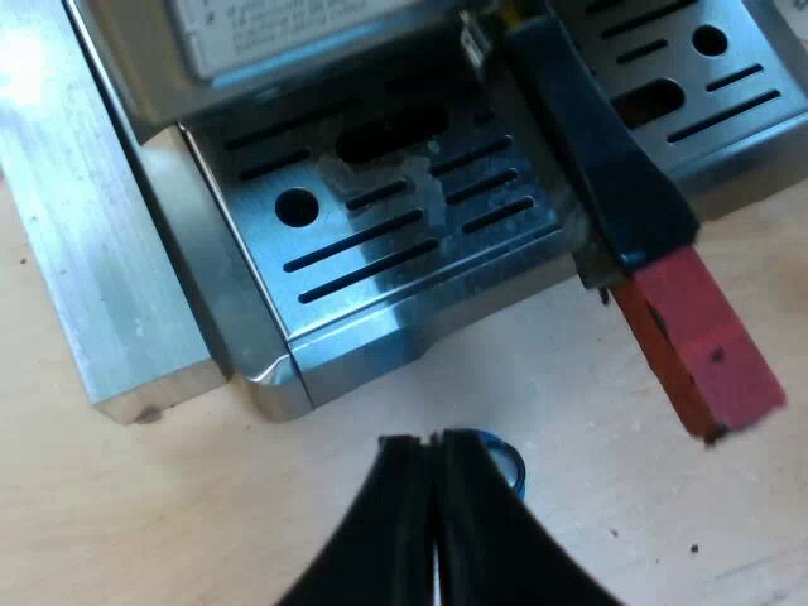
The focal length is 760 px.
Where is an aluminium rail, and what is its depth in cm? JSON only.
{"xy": [89, 253], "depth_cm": 32.9}
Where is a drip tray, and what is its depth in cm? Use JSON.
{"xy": [392, 240], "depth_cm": 33.8}
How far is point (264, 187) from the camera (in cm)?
33.9
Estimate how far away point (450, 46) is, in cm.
36.9
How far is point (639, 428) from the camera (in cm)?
38.3
